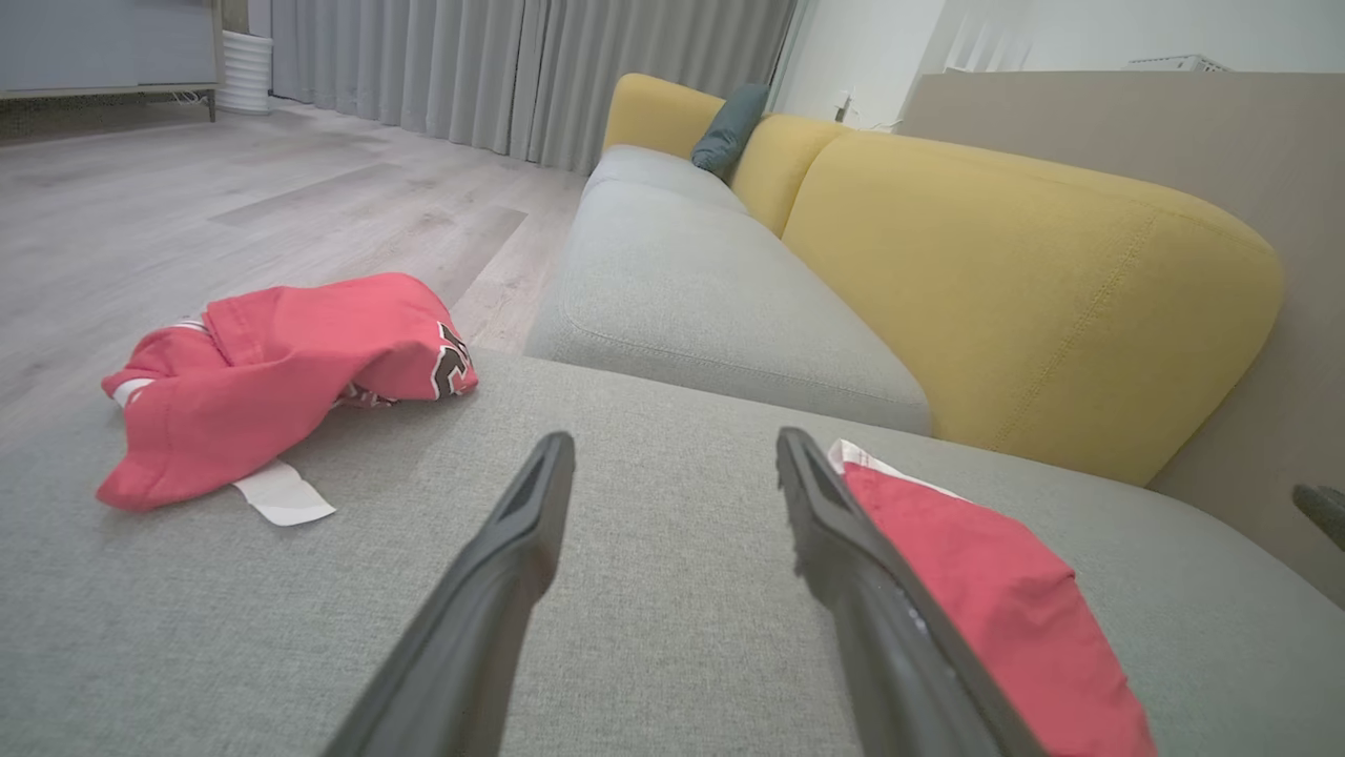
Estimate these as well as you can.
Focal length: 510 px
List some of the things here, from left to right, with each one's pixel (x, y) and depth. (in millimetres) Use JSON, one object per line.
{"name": "red cloth", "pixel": [228, 393], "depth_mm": 230}
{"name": "white basket", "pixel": [247, 59], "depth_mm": 2413}
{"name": "gray curtain", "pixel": [532, 80], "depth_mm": 3257}
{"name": "dark teal pillow", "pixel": [727, 136], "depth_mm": 2275}
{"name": "red cloth", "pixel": [1021, 609], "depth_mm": 242}
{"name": "yellow and gray sofa", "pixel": [1028, 341], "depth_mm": 648}
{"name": "white basket", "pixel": [1194, 62], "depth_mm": 829}

